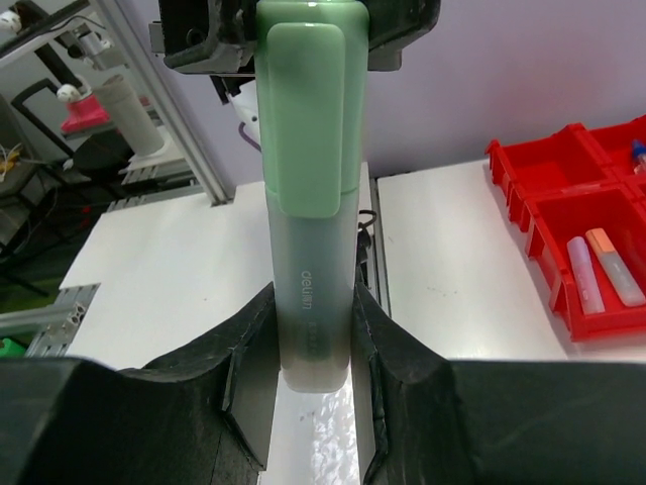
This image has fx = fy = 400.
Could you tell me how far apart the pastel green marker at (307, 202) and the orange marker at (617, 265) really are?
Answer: Approximately 20.9 inches.
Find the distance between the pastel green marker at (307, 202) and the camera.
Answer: 3.7 inches.
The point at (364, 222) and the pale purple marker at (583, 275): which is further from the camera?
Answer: The point at (364, 222), by depth.
